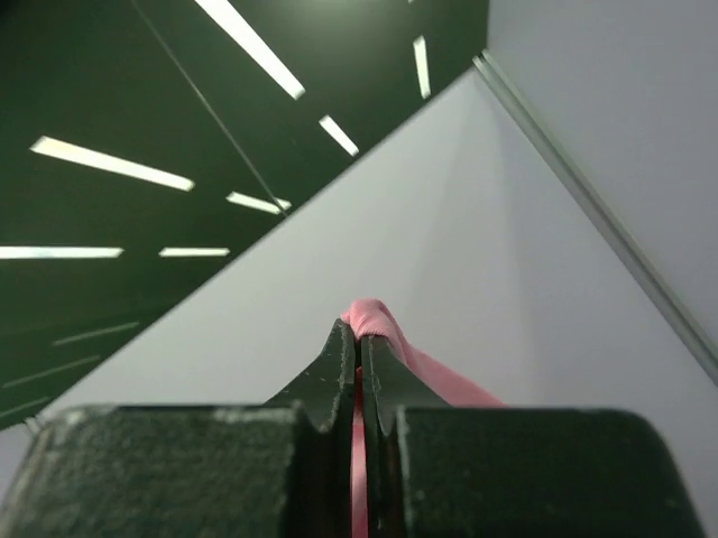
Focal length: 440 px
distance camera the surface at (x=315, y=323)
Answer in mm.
about 848 millimetres
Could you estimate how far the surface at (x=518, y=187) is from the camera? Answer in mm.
about 769 millimetres
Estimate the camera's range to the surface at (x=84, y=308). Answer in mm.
about 2159 millimetres
